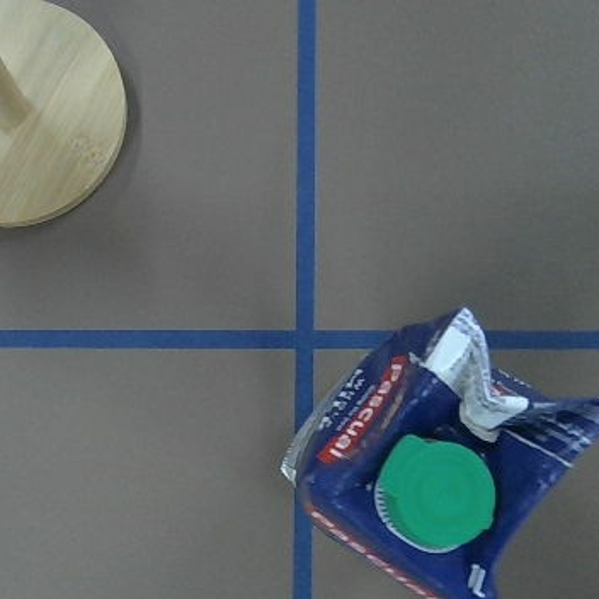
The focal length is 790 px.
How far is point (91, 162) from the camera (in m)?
0.43
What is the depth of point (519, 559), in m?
0.42
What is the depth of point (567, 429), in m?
0.23
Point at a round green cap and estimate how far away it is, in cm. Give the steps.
Pixel: (433, 485)
Endpoints: (376, 485), (494, 506)
Span in the image = sqrt((494 - 376)^2 + (506 - 485)^2) = 120 px
Physical span: about 3.6 cm
Depth = focal length * physical span / span in the image = 790 * 3.6 / 120 = 23.7 cm
